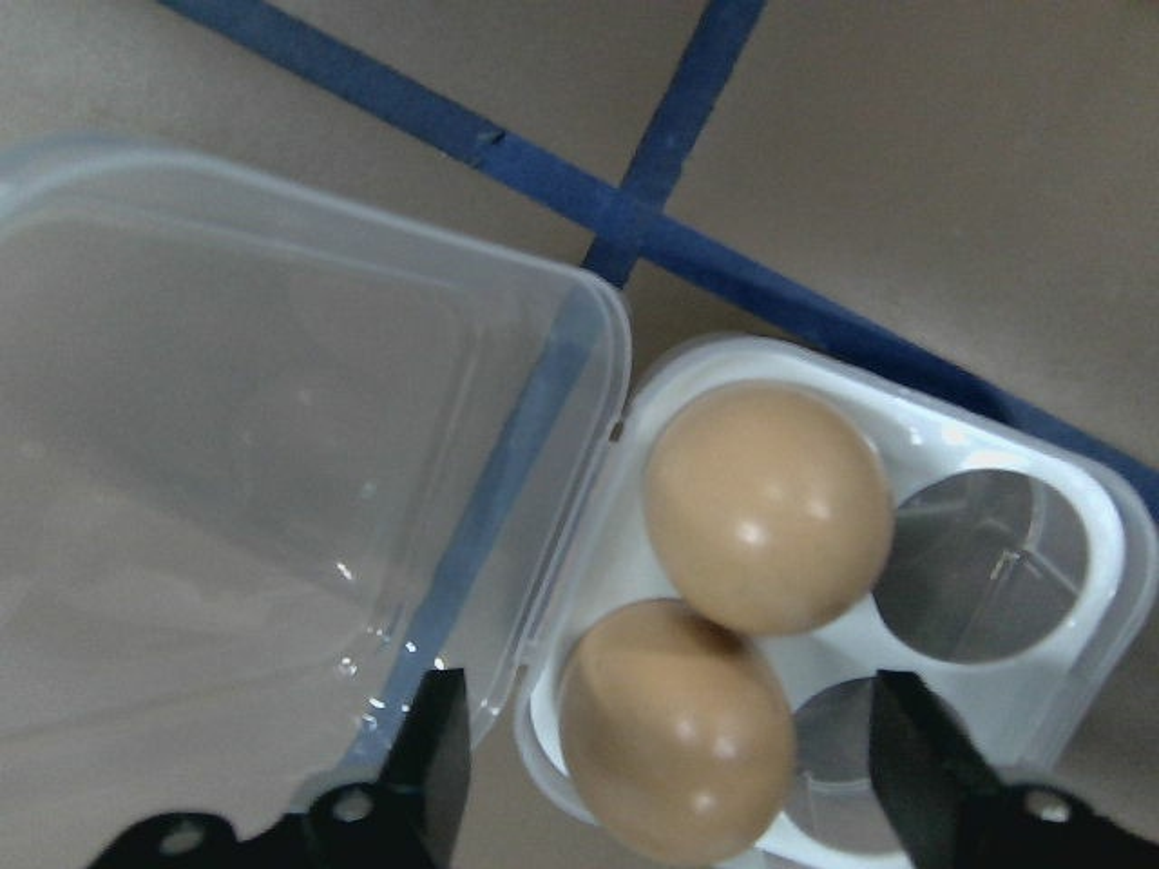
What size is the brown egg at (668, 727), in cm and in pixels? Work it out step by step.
True size ≈ 4.5 cm
Endpoints: (581, 641), (767, 826)
Apparent size = √((767 - 581)² + (826 - 641)²) = 262 px
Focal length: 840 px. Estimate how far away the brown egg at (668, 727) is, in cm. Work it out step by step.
Distance = focal length × true size / apparent size = 840 × 4.5 / 262 = 14.4 cm
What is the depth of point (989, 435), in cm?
15.5
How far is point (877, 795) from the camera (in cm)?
14.0
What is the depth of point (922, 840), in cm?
11.9
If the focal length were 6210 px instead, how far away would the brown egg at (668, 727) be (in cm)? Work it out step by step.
Distance = focal length × true size / apparent size = 6210 × 4.5 / 262 = 106.7 cm
